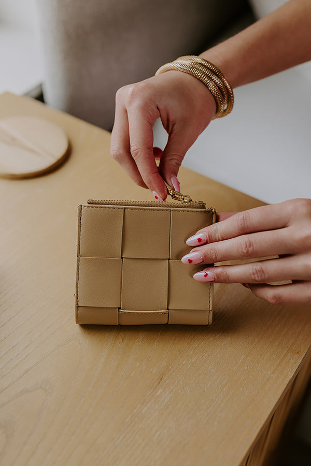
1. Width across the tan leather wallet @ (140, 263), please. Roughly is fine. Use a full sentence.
Width-wise, the tan leather wallet @ (140, 263) comes in at 113 millimeters.
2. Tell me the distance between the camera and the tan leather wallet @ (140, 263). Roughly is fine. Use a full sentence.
As far as I can tell, the tan leather wallet @ (140, 263) is 482 millimeters from the camera.
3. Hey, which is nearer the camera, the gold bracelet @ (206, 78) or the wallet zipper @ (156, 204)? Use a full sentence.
In the depth comparison of the gold bracelet @ (206, 78) and the wallet zipper @ (156, 204), the closer one is the wallet zipper.
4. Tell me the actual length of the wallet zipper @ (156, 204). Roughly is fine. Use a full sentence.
At full length, the wallet zipper @ (156, 204) measures close to 100 millimeters.
